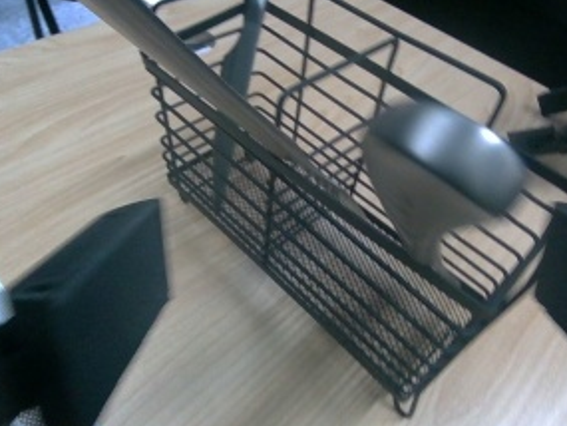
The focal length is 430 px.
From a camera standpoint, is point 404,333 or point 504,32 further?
point 504,32

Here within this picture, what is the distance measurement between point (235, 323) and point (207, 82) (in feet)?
0.57

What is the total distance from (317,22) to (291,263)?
32.4cm

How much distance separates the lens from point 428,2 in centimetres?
129.4

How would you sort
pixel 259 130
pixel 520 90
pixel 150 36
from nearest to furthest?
pixel 150 36, pixel 259 130, pixel 520 90

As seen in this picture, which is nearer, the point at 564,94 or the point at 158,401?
the point at 158,401

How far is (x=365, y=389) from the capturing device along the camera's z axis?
23.9 centimetres

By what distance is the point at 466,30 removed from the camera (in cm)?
124.0

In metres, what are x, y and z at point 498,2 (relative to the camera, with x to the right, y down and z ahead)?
(0.595, -0.582, 1.144)

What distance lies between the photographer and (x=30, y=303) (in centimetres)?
6.1

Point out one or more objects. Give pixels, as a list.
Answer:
- spoon (440, 170)

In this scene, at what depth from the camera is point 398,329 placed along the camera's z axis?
260 mm

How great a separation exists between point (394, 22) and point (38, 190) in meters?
0.41

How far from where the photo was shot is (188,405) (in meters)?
0.23

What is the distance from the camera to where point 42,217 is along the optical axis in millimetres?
300

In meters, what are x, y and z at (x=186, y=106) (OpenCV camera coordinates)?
(-0.084, -0.093, 0.381)

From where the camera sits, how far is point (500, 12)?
1.15 metres

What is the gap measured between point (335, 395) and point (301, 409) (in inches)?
0.79
